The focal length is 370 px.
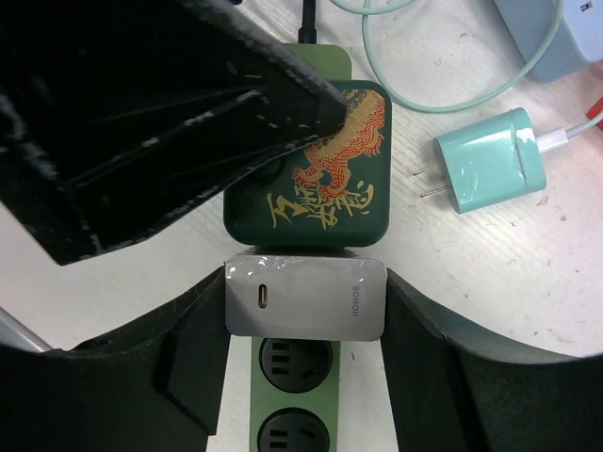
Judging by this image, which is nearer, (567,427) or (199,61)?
(567,427)

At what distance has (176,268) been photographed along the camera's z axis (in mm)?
230

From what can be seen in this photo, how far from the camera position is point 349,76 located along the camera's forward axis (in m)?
0.18

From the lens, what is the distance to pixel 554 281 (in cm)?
21.1

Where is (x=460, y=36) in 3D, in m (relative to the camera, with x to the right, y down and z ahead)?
(0.082, -0.106, 0.198)

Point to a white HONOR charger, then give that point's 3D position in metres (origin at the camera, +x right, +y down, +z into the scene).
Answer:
(306, 299), at (-0.001, 0.023, 0.125)

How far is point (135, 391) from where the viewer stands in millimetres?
64

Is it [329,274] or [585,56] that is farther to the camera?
[585,56]

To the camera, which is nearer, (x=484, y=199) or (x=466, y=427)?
(x=466, y=427)

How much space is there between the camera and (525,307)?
21.4 centimetres

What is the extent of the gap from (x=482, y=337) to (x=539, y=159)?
13.3 cm

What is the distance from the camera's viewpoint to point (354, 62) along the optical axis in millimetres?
205

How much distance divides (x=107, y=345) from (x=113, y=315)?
189 millimetres

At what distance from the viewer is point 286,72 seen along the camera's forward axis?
0.09 metres

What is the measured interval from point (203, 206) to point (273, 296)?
0.12 m

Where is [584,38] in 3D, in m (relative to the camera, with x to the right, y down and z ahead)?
(0.120, -0.084, 0.159)

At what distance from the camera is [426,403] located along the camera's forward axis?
0.08m
